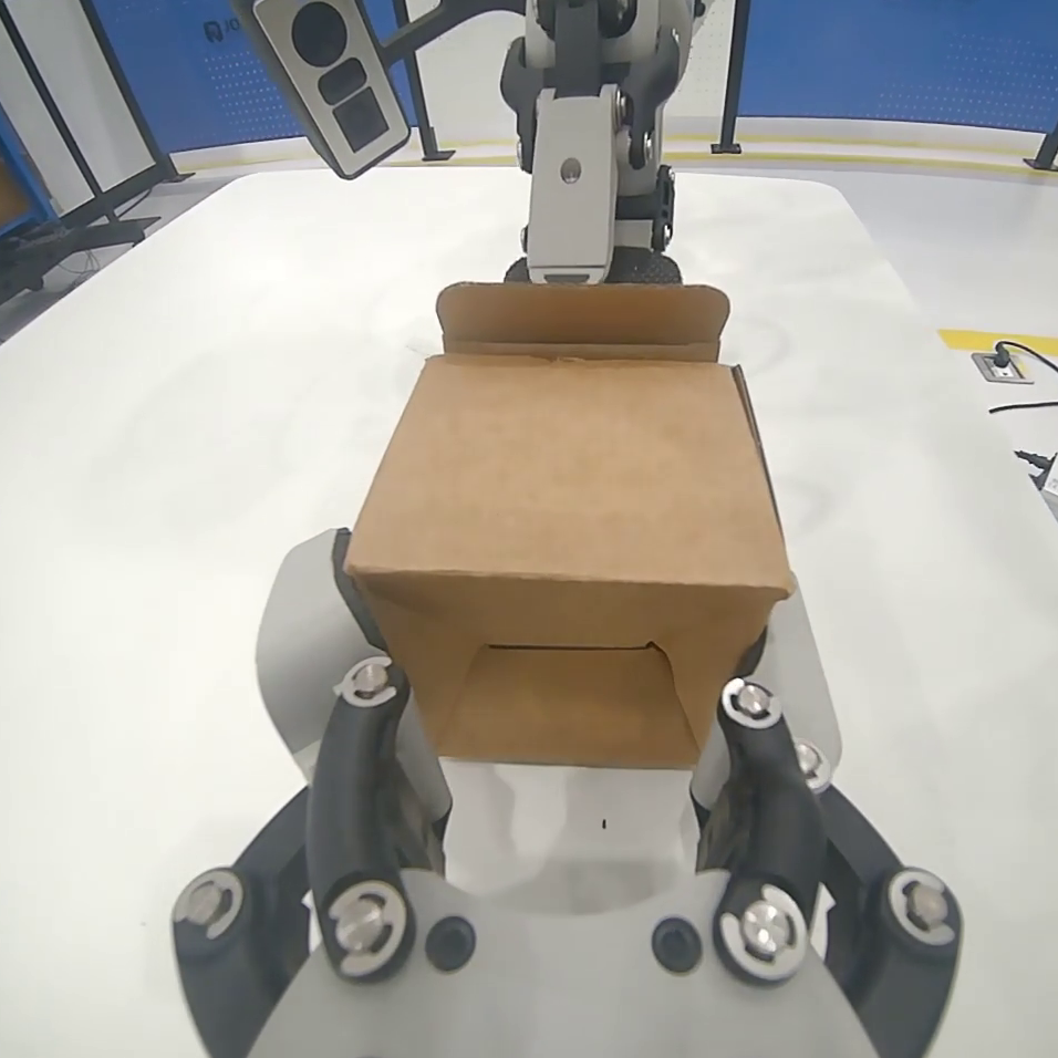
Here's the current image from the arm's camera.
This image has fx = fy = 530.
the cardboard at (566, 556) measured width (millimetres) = 79
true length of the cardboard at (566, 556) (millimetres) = 123
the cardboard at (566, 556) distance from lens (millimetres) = 92
